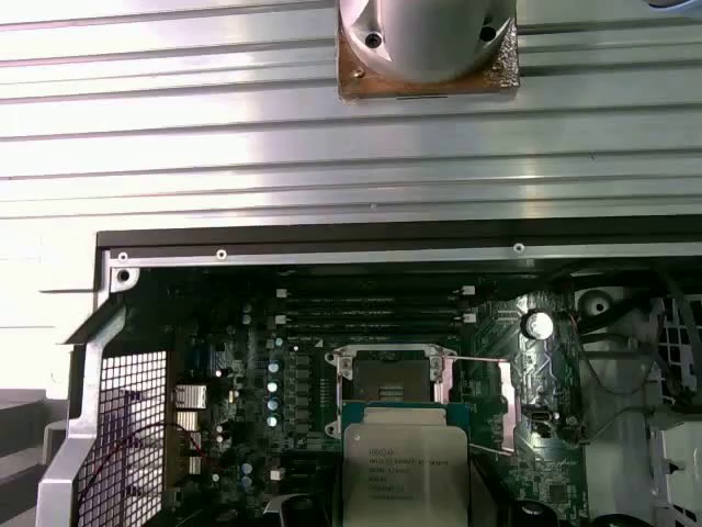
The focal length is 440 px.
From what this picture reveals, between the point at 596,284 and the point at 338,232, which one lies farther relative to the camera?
the point at 596,284

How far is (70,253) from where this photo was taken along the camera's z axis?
0.213 metres

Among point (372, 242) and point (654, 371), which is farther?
point (654, 371)

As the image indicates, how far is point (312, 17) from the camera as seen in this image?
40.5cm

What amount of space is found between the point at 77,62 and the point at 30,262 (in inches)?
7.93

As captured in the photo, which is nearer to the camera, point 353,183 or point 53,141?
point 353,183

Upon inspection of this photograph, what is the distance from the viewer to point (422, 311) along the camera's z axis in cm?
34.0

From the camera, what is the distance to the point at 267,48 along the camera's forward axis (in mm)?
405

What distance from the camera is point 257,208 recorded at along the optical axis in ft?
1.269

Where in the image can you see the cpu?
(405, 475)

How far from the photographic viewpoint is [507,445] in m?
0.279

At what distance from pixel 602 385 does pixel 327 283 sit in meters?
0.225

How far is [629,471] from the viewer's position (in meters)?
0.329

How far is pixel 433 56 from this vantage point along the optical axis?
13.83 inches

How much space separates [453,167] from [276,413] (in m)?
0.252

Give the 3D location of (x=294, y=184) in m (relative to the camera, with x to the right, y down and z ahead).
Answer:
(-0.051, -0.075, 0.386)

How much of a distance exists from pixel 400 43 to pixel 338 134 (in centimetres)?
9.0

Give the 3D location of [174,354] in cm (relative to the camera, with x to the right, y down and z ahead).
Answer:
(-13.3, 6.4, 32.6)
